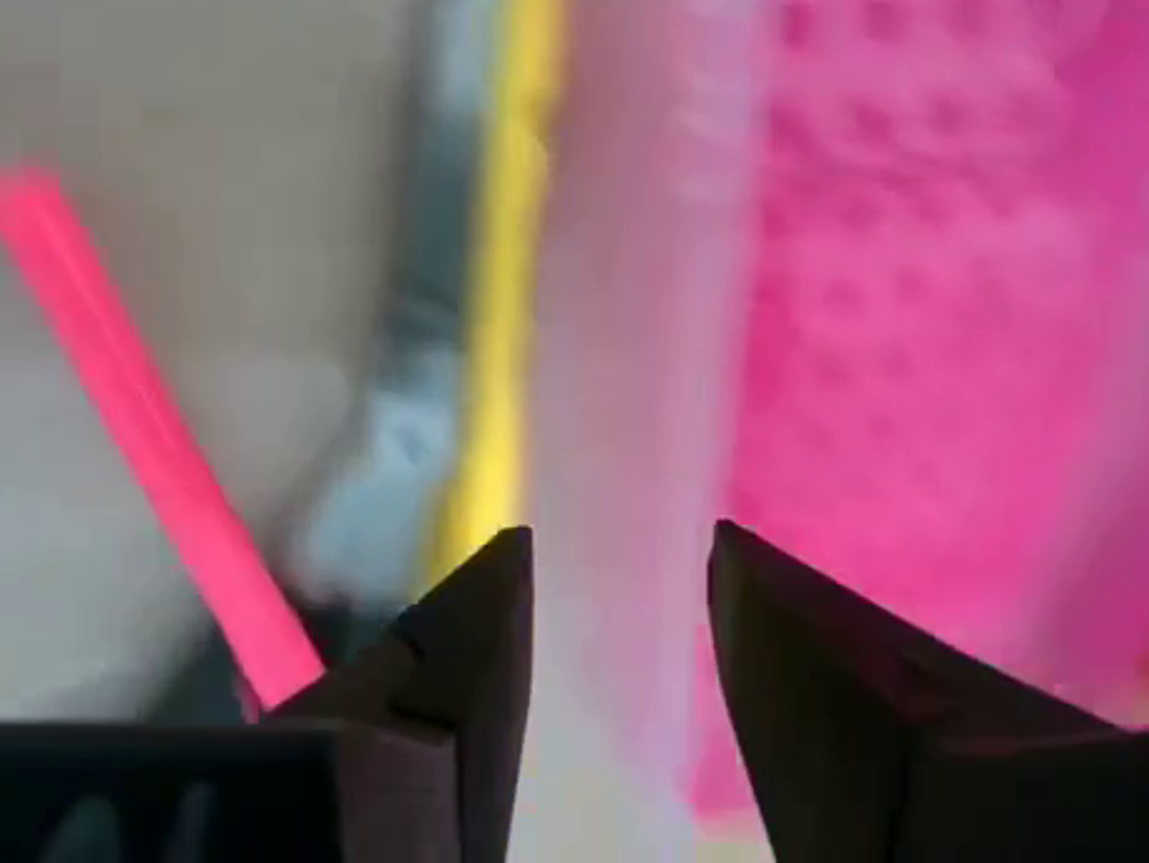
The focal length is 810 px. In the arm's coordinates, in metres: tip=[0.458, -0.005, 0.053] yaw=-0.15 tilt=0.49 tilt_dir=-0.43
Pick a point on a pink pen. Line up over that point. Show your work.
Pink pen: pixel (26, 205)
Spot straight below the gripper: (495, 428)
Gap right in the image ≈ -0.061 m
Gap up in the image ≈ 0.043 m
Image right, in the arm's axes = (cos(yaw), sin(yaw)) = (cos(-0.15), sin(-0.15)) = (0.989, -0.149)
Image up, in the arm's axes = (-sin(yaw), cos(yaw)) = (0.149, 0.989)
Move = gap right * image right + gap up * image up = -0.061 * (0.989, -0.149) + 0.043 * (0.149, 0.989) = (-0.054, 0.052) m
Target = tip + move = (0.458, -0.005) + (-0.054, 0.052) = (0.404, 0.047) m
Distance to move = sqrt((-0.054)^2 + 0.052^2) = 0.075 m
Lined up before the move (within 0.02 m)? 0.075 >= 0.02, so no
